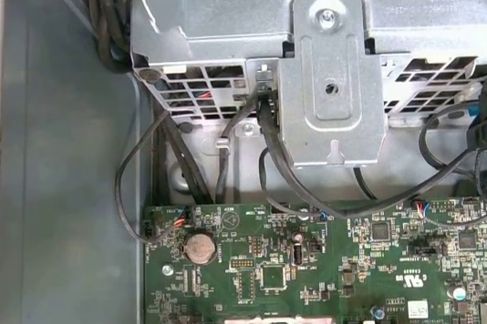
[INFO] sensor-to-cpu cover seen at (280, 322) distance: 24.3 centimetres
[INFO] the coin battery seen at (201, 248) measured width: 2.1 centimetres
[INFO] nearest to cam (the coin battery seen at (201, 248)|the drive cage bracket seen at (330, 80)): the drive cage bracket
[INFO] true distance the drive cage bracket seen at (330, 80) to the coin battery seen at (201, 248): 13.4 centimetres
